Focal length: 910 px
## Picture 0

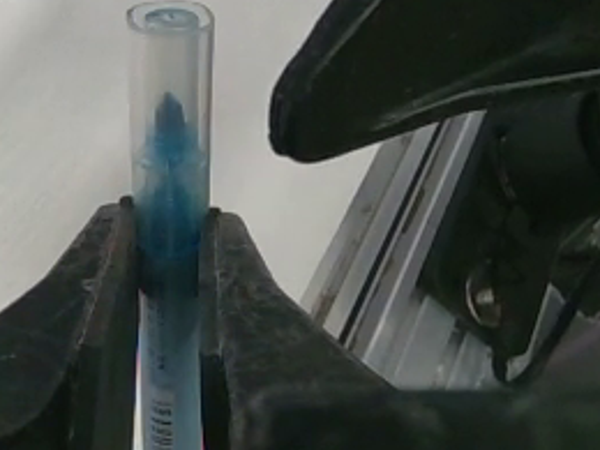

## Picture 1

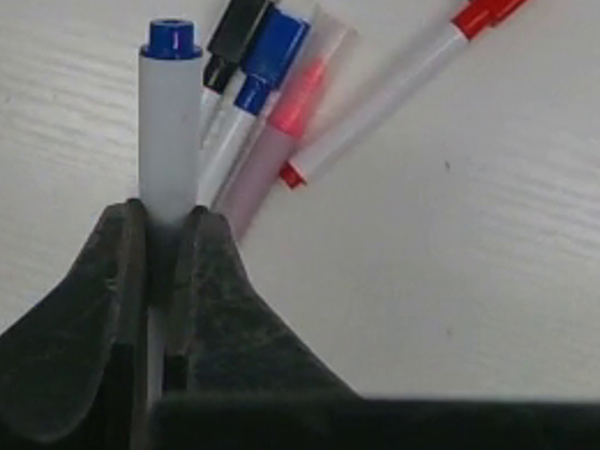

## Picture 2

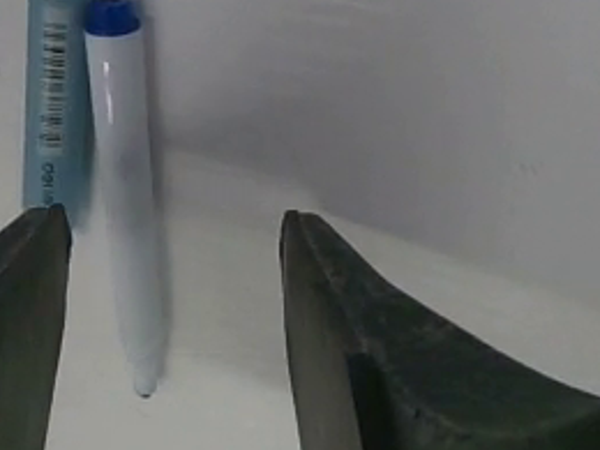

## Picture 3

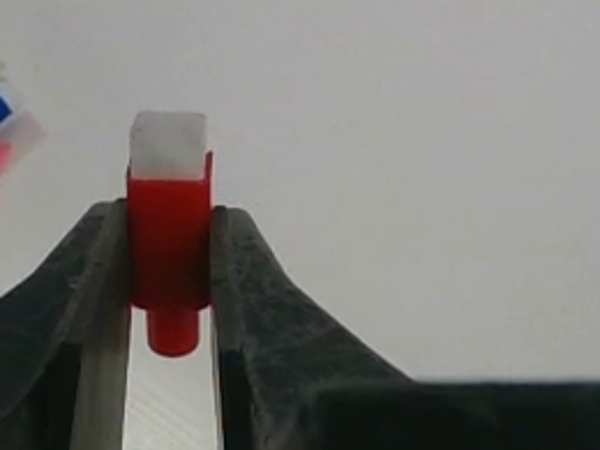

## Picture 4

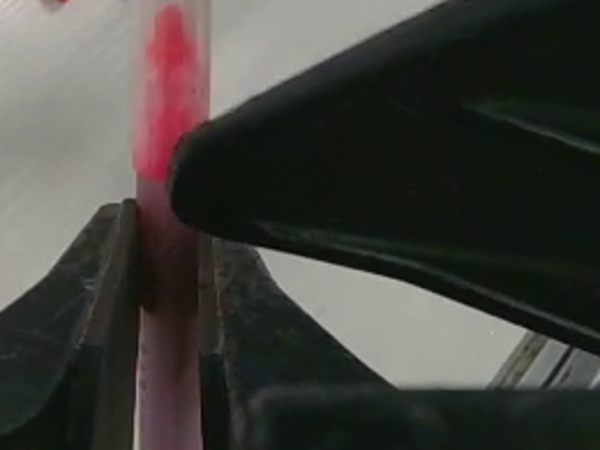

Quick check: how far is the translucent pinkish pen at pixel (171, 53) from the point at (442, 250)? 5.1 cm
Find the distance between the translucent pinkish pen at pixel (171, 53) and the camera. 13.3 cm
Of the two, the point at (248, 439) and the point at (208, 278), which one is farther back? the point at (208, 278)
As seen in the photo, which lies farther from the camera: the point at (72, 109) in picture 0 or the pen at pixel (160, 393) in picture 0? the point at (72, 109) in picture 0
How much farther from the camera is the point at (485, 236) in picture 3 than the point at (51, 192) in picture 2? 30.6 cm
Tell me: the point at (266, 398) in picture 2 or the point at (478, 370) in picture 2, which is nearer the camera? the point at (478, 370) in picture 2
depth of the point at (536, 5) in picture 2 13.0 cm
